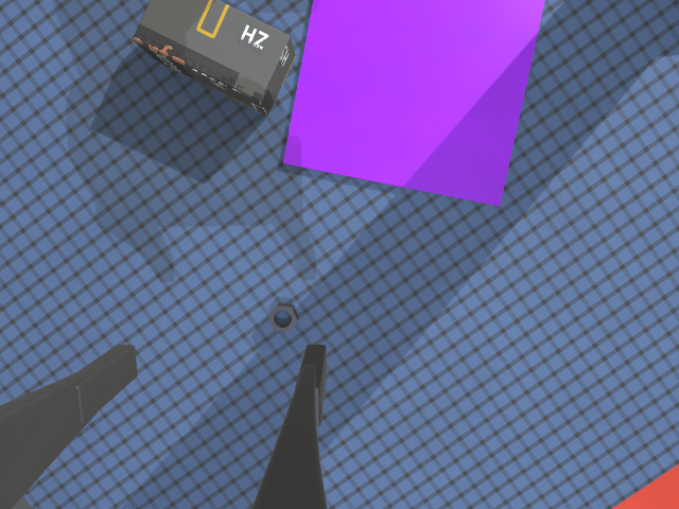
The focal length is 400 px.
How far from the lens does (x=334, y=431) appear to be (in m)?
0.207

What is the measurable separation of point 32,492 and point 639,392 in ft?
1.044

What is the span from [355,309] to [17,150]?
0.187 meters

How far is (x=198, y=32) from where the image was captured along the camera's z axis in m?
0.175

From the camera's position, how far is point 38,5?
19.6 centimetres

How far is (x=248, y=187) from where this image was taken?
0.656ft

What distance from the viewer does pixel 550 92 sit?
19.6 cm

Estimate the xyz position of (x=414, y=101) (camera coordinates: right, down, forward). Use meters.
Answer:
(0.036, -0.075, 0.195)

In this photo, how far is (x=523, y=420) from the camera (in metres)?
0.205

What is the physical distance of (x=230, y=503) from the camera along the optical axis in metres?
0.209

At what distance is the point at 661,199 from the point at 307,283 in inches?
7.12

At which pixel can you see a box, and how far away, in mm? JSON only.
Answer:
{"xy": [218, 48], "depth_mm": 175}

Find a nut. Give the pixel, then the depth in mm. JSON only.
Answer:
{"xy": [283, 327], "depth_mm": 198}

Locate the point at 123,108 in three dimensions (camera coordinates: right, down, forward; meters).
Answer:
(-0.107, -0.072, 0.198)

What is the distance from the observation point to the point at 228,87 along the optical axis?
178mm

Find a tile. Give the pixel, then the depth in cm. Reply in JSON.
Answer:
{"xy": [414, 92], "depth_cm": 19.5}
